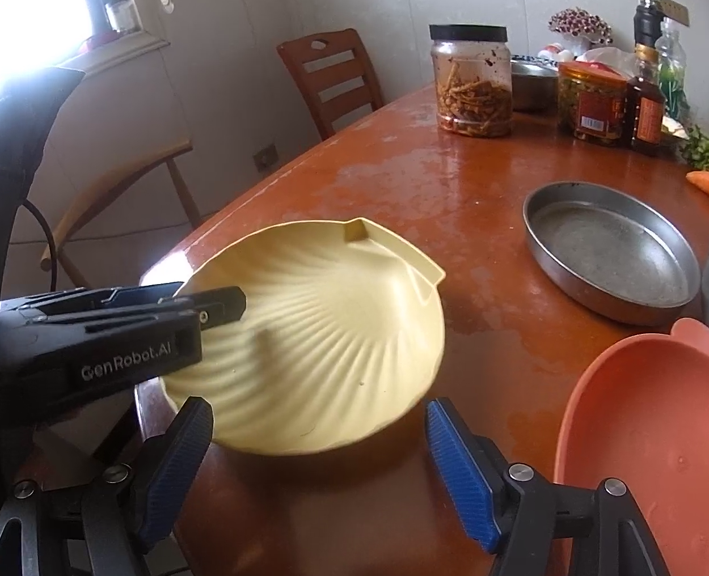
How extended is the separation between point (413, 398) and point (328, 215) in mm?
189

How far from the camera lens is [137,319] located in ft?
0.316

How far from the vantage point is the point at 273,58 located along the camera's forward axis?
1.091 metres

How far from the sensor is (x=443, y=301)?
0.190 meters

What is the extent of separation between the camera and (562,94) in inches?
13.80

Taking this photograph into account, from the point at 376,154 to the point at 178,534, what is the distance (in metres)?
0.368

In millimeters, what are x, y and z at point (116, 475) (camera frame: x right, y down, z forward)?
(-59, 47, 63)

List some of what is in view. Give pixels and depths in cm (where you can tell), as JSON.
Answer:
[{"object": "pink bowl", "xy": [669, 460]}, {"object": "red jar", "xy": [593, 102]}, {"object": "round steel pan", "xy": [612, 250], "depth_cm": 19.9}]

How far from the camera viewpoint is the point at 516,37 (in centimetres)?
83.3

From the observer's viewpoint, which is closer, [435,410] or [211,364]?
[435,410]

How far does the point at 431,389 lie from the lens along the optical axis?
0.496 feet

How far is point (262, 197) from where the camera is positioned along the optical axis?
322mm

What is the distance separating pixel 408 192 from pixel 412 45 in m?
1.107

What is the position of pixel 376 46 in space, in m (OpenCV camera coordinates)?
(0.106, -0.914, 1.092)

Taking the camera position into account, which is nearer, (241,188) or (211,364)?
(211,364)

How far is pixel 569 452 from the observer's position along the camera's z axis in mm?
94

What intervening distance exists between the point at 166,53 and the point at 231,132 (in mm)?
372

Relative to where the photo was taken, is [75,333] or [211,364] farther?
[211,364]
